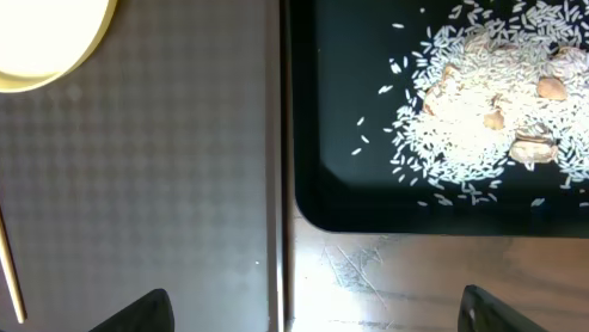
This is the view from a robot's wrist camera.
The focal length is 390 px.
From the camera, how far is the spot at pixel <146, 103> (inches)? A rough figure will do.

12 in

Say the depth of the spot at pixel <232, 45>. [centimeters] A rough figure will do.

27 cm

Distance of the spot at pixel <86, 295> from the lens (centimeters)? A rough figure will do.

33 cm

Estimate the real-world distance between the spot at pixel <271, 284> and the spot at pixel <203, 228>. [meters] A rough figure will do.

0.07 m

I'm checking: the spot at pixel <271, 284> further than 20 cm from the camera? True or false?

true

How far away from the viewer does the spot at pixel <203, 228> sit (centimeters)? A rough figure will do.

29 cm

